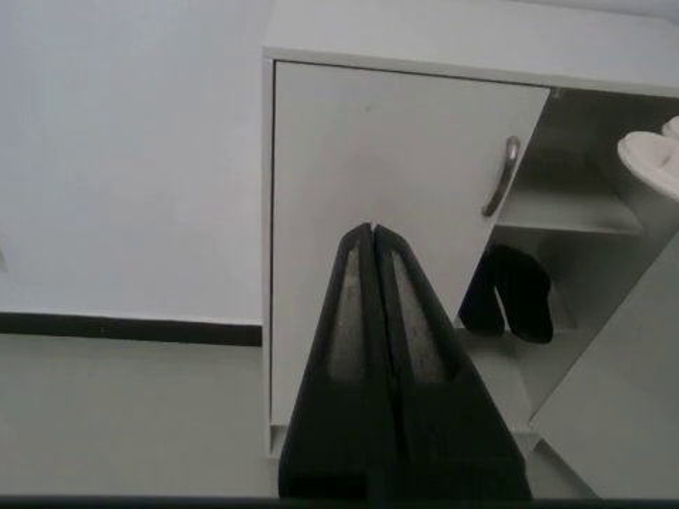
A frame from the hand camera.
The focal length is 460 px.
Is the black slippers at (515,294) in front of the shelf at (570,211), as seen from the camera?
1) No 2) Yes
1
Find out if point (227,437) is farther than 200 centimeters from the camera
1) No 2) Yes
1
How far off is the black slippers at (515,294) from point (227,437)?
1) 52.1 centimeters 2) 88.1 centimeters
1
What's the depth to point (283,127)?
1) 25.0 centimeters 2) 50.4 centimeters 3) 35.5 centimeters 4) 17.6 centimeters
3
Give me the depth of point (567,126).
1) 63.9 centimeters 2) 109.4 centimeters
1
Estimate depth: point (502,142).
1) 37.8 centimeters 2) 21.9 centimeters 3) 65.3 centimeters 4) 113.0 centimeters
1
